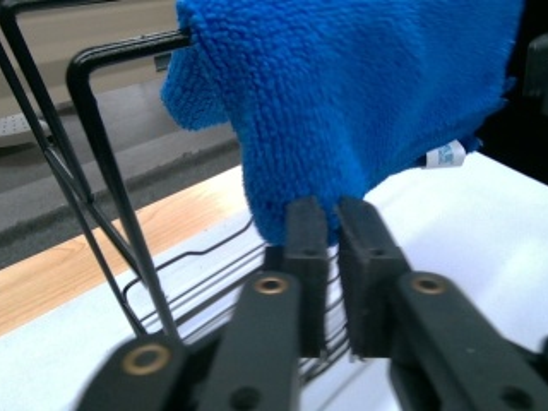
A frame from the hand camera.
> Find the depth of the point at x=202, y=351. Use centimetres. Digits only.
6.4
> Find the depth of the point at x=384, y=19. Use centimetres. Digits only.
12.5
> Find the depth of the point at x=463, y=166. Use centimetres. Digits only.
51.1
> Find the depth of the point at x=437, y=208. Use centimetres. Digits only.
44.5
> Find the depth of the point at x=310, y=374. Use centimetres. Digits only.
28.9
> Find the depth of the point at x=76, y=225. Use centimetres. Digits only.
127.4
